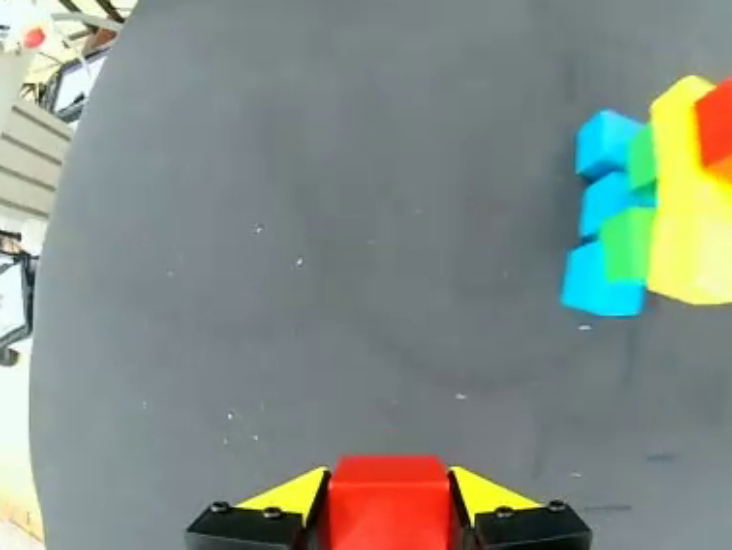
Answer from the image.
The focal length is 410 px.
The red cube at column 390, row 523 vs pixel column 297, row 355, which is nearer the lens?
The red cube at column 390, row 523 is nearer.
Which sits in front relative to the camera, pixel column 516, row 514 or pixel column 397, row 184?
Pixel column 516, row 514, I think.
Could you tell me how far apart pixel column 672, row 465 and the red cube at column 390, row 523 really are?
Looks like 0.198 metres.
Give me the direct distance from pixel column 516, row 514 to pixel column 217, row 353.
Somewhere around 0.173 metres.
